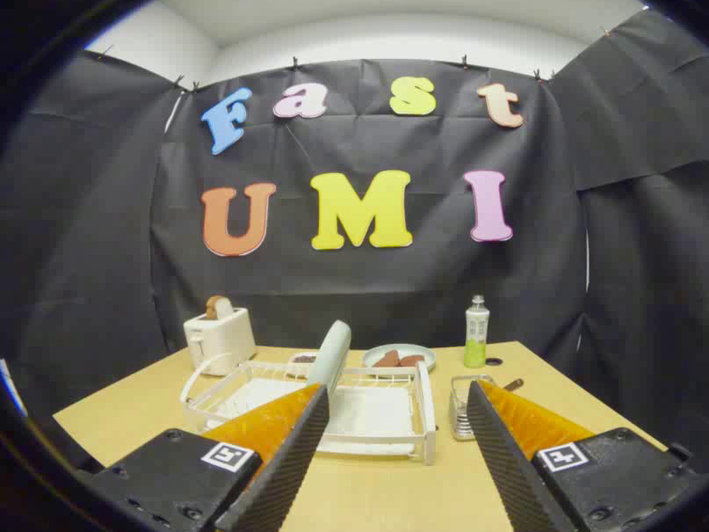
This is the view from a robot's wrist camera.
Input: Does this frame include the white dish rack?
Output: yep
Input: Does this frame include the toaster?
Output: yep
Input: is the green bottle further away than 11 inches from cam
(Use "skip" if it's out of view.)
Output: yep
